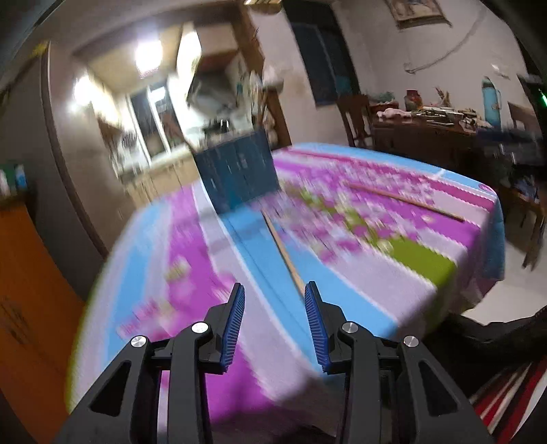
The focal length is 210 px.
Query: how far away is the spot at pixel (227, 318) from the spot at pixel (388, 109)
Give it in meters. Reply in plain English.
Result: ~1.57 m
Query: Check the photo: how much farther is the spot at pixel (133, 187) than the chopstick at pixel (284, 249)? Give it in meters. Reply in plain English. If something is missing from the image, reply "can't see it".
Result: The spot at pixel (133, 187) is 1.34 m farther back.
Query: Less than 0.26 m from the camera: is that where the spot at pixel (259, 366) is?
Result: Yes
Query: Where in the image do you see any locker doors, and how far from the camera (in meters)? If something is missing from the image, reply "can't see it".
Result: can't see it
